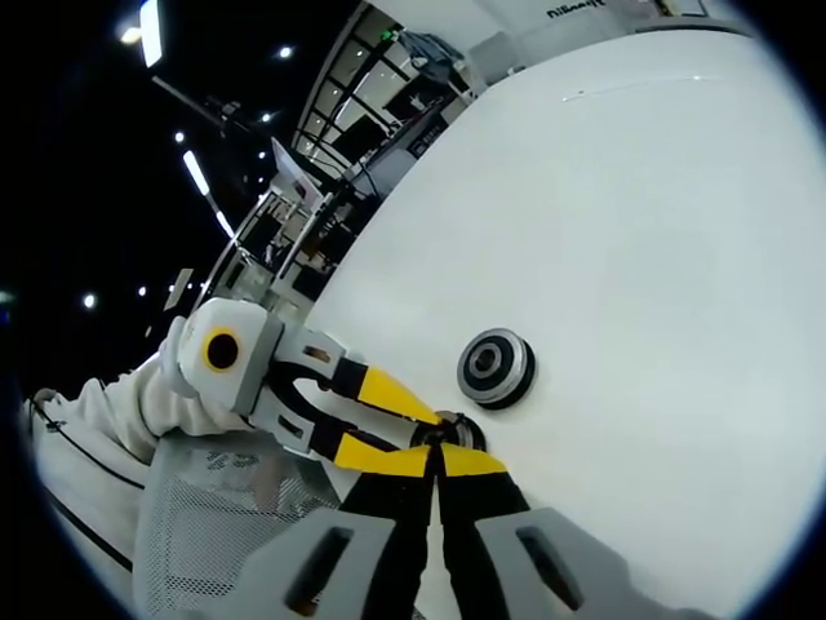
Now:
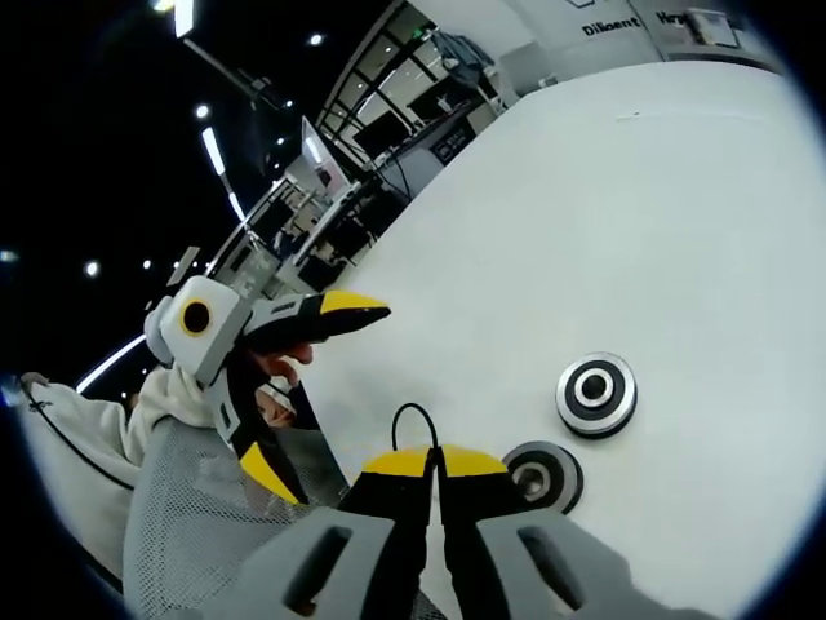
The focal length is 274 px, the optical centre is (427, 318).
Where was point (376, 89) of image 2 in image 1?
[351, 94]
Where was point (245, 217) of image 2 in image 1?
[235, 234]
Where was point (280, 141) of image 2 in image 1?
[261, 155]
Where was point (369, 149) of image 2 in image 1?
[349, 154]
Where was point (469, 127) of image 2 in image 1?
[443, 123]
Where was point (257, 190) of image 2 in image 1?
[243, 207]
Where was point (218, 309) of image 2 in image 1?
moved
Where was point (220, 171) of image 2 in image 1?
[204, 191]
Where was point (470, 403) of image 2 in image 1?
[406, 384]
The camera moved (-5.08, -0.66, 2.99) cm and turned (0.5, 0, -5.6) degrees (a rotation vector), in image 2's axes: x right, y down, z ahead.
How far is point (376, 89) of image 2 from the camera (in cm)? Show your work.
Same point in image 1: (351, 94)
Lens distortion: too large to triangulate
Estimated depth ≈ 297.9 cm
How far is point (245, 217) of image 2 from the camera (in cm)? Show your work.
Same point in image 1: (235, 234)
Lens distortion: too large to triangulate
Estimated depth ≈ 382.8 cm
